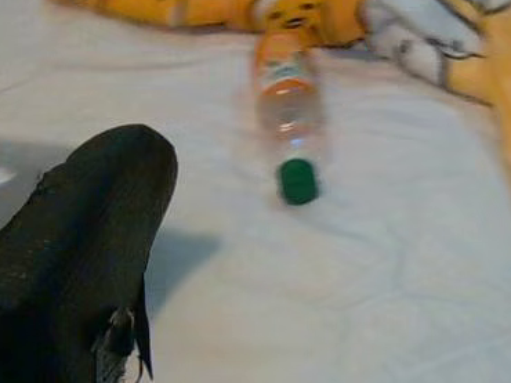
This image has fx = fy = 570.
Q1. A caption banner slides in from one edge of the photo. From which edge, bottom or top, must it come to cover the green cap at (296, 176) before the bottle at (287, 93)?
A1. bottom

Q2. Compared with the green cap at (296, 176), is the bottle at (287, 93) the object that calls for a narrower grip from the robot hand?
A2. no

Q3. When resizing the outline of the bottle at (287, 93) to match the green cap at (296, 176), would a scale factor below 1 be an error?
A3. no

